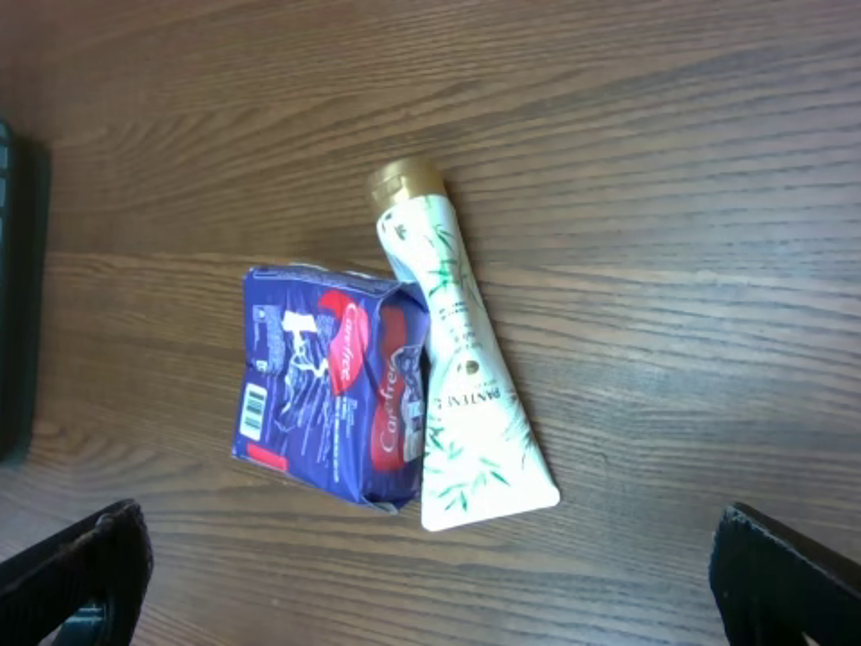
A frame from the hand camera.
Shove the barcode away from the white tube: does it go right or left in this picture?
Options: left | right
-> left
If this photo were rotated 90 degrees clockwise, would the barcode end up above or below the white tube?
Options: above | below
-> above
